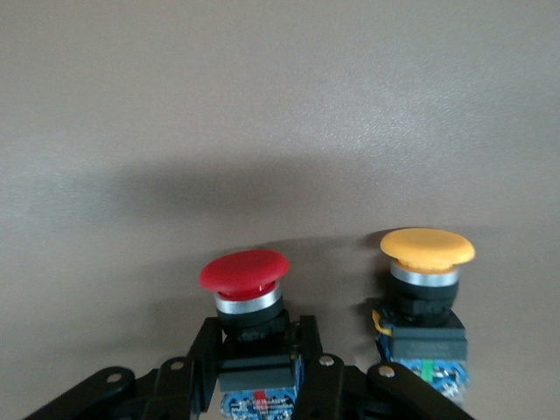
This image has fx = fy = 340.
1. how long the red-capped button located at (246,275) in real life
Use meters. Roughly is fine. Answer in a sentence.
The true length of the red-capped button located at (246,275), not its pixel size, is 0.04 meters.
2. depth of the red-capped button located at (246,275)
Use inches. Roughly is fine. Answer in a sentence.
The camera is separated from the red-capped button located at (246,275) by 5 inches.
